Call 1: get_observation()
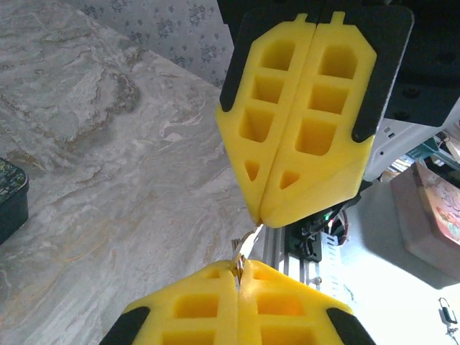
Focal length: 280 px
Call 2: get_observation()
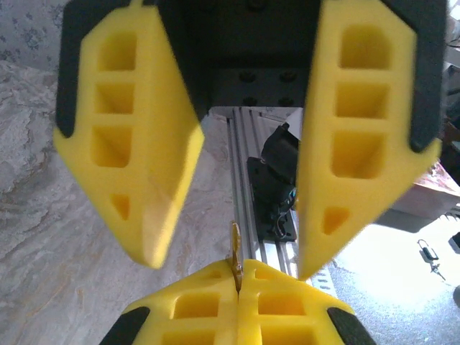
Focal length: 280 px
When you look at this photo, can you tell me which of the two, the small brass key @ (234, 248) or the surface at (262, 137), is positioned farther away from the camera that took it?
the surface at (262, 137)

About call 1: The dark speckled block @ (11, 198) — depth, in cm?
25.2 cm

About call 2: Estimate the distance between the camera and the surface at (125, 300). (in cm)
33.0 cm

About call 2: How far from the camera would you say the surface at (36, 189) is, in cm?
39.5 cm

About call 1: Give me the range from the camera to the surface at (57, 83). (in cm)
45.0 cm

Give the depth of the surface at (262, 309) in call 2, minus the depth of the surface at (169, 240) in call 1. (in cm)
-30.7 cm

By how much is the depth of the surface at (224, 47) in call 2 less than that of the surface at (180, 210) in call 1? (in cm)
31.2 cm

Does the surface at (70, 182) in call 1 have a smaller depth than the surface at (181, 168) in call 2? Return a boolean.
false

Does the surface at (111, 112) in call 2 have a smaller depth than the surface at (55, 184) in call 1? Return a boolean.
true

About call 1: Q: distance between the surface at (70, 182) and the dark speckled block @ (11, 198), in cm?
11.0 cm

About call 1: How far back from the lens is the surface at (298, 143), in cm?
8.7 cm

